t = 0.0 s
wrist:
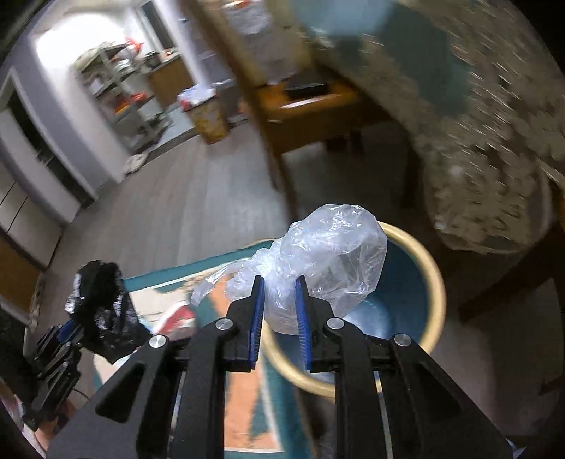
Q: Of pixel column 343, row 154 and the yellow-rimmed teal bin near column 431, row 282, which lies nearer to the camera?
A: the yellow-rimmed teal bin near column 431, row 282
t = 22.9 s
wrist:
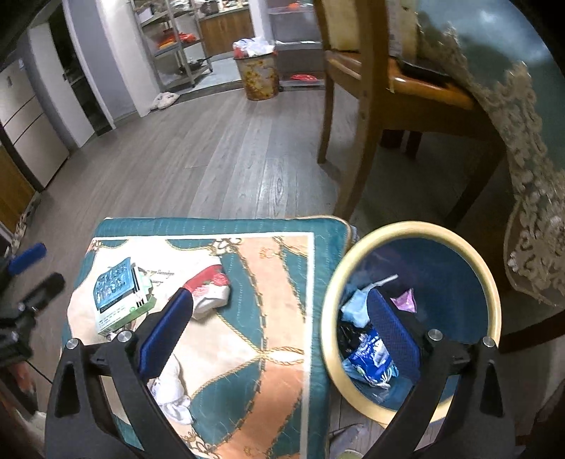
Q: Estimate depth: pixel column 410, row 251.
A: 284 mm
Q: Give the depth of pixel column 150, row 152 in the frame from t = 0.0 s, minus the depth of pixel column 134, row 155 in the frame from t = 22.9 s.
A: 719 mm
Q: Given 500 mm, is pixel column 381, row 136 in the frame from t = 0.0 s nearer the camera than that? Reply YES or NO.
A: NO
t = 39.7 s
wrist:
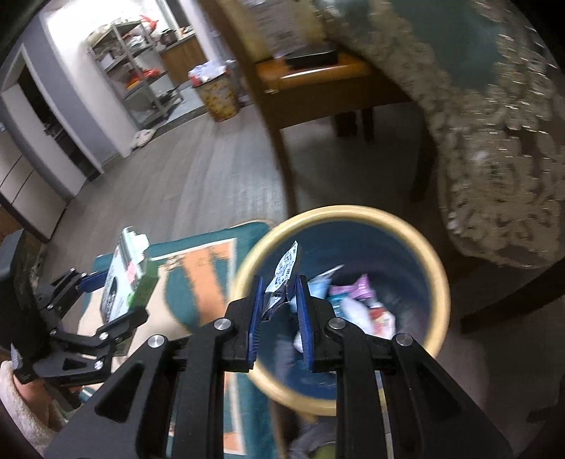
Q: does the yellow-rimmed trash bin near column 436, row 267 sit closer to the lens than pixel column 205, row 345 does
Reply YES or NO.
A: NO
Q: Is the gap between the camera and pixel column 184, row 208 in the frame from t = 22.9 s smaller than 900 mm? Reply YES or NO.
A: YES
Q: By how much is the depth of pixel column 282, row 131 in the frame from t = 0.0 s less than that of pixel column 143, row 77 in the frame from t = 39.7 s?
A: 967 mm
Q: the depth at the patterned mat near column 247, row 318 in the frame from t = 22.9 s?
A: 253 mm
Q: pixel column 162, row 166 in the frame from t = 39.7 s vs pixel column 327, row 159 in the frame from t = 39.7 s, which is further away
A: pixel column 162, row 166 in the frame from t = 39.7 s
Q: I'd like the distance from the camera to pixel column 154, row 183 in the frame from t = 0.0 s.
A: 1264 mm
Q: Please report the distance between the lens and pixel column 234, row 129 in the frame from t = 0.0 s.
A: 1328 mm
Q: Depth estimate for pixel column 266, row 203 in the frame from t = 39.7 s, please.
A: 704 mm
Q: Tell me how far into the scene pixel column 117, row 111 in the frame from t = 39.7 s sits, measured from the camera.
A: 1400 mm
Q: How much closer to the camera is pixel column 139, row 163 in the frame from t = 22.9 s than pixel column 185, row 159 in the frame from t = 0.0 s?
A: 348 mm
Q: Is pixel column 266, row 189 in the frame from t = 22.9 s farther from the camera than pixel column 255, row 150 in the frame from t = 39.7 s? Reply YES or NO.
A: NO
